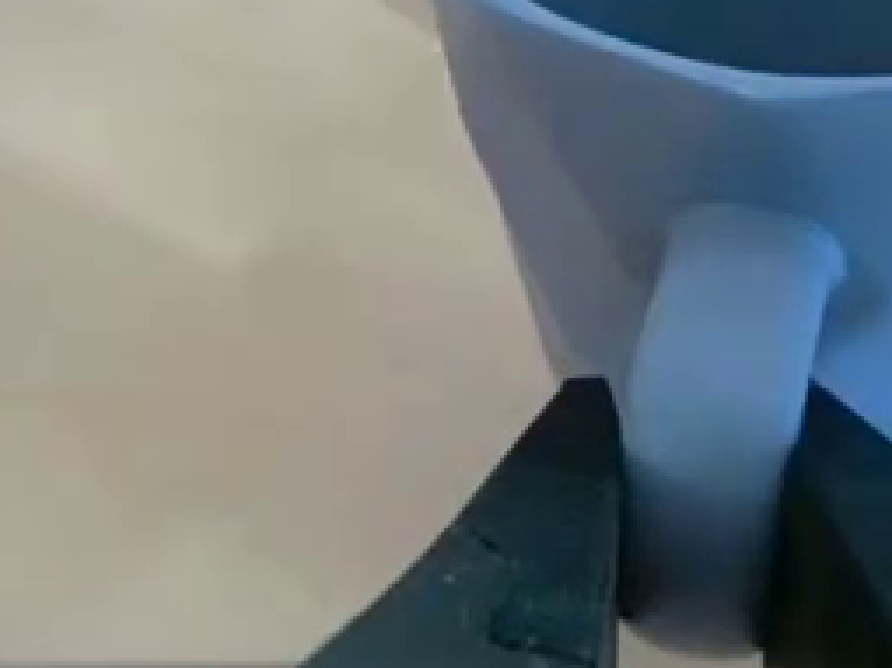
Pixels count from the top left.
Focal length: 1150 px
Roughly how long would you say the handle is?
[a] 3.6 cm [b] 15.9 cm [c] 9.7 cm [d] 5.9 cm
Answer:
a
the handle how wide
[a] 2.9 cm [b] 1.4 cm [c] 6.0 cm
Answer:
b
